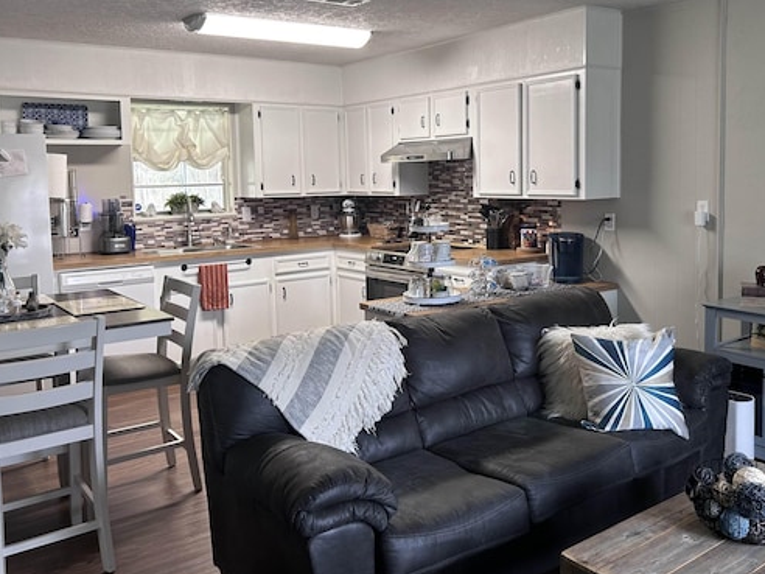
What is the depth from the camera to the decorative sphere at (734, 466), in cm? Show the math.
Opposite edges: (725, 479), (752, 459)
Actual size across the line of sight ≈ 9.8 cm
Apparent size = √((752 - 725)² + (479 - 459)²) = 34 px
Focal length ≈ 750 px
Distance = focal length · actual size / apparent size = 750 · 9.8 / 34 = 216.2 cm
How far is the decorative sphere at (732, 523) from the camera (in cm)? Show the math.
Opposite edges: (734, 511), (734, 540)
Actual size across the line of sight ≈ 8.1 cm
Apparent size = 540 - 511 = 29 px
Distance = focal length · actual size / apparent size = 750 · 8.1 / 29 = 209.5 cm
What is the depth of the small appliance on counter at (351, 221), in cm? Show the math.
Opposite edges: (344, 199), (352, 239)
Actual size across the line of sight ≈ 37.5 cm
Apparent size = √((352 - 344)² + (239 - 199)²) = 41 px
Distance = focal length · actual size / apparent size = 750 · 37.5 / 41 = 686.0 cm
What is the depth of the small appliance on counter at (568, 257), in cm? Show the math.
Opposite edges: (566, 231), (566, 283)
Actual size across the line of sight ≈ 33.7 cm
Apparent size = 283 - 231 = 52 px
Distance = focal length · actual size / apparent size = 750 · 33.7 / 52 = 486.1 cm
